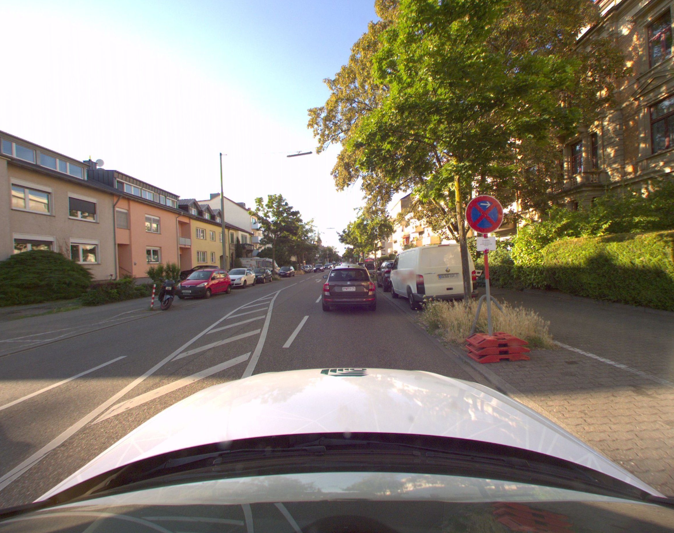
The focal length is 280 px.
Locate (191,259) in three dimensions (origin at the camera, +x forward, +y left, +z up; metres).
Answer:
(34.24, 17.68, 0.82)

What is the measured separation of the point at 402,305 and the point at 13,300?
59.1ft

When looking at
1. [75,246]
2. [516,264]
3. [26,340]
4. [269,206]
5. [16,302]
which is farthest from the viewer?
[269,206]

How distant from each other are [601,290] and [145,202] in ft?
103

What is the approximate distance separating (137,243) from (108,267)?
3.73 metres

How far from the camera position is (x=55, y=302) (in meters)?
14.5

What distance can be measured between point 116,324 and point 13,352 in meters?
2.66

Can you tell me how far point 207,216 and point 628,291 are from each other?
4322cm

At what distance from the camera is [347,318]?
25.4 feet

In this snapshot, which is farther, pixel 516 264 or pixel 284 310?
pixel 516 264

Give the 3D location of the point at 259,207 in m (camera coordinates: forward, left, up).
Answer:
(29.59, 8.12, 6.16)

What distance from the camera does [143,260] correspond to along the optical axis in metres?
26.1

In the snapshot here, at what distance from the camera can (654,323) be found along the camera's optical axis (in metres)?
5.48

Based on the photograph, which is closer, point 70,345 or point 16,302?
point 70,345

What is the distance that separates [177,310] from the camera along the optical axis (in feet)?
37.2

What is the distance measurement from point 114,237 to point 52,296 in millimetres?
9766

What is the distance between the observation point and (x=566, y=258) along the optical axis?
814 centimetres

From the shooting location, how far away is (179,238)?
31841mm

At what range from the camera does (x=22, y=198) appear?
1845cm

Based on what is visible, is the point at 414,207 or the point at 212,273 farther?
the point at 414,207

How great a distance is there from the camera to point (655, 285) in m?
5.89

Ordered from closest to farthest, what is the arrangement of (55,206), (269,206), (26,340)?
(26,340)
(55,206)
(269,206)

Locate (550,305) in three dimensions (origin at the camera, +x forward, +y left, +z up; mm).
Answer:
(7680, -5892, -1063)
